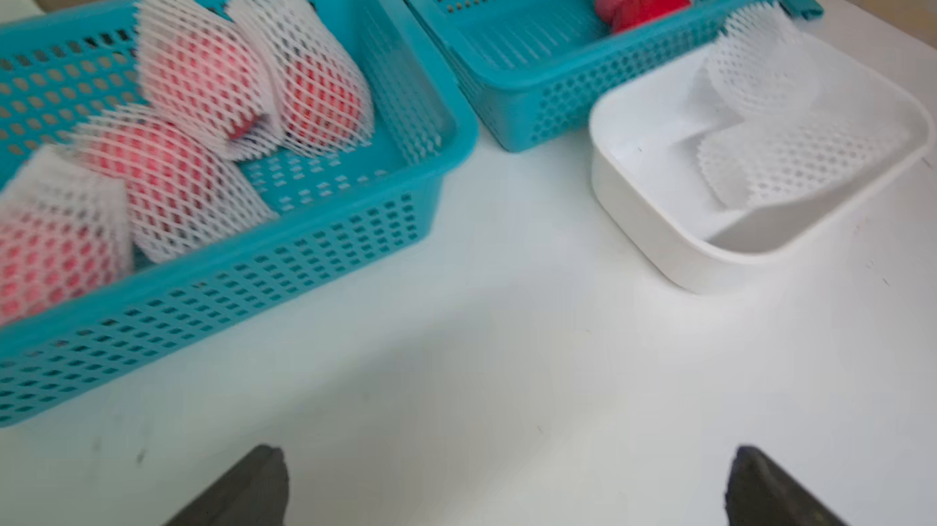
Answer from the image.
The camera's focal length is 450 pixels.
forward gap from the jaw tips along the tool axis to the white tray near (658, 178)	28.6 cm
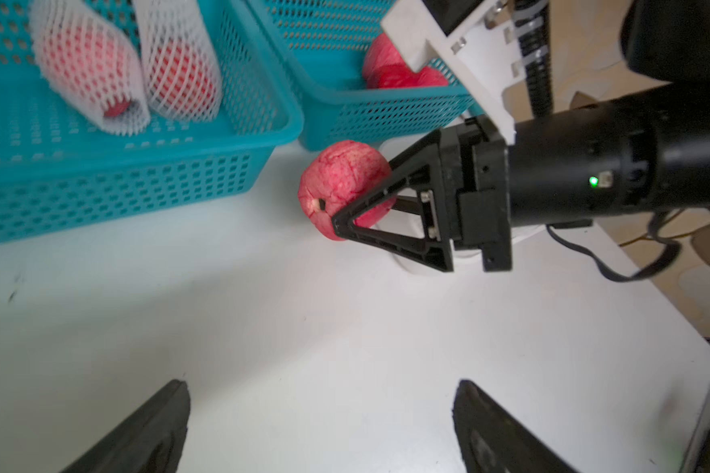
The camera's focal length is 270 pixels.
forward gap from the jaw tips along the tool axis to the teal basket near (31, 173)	8.8 cm
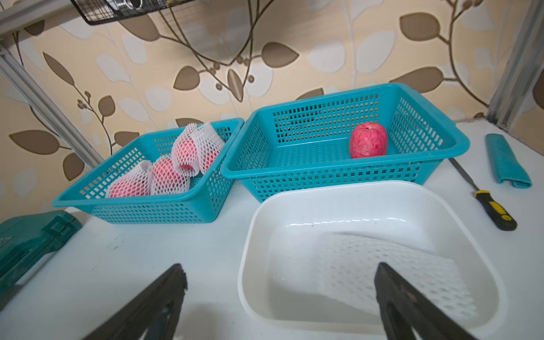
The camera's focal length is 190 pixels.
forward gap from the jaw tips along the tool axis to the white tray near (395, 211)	16.2 cm
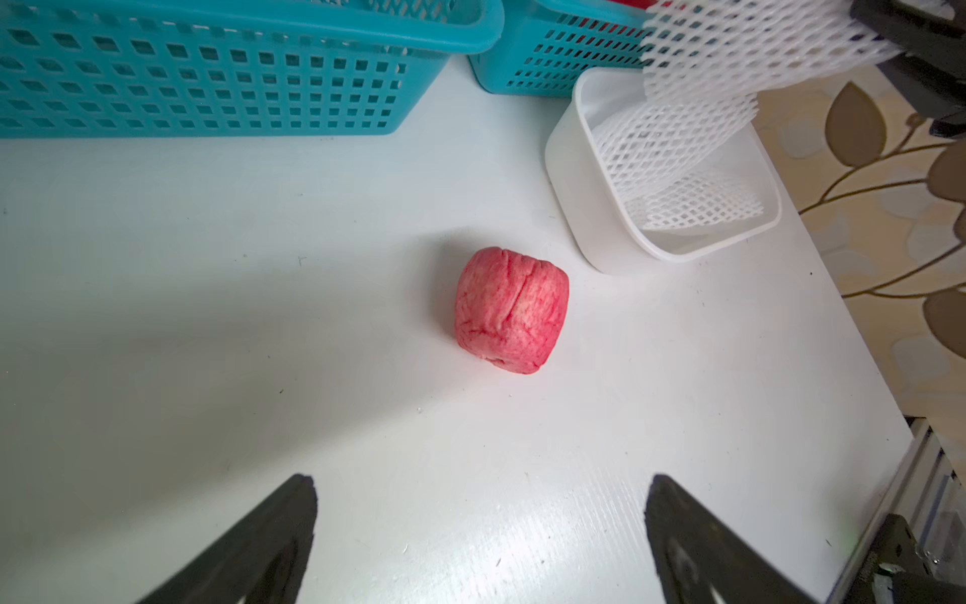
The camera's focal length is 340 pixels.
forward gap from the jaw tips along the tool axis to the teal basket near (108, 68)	9.8 cm
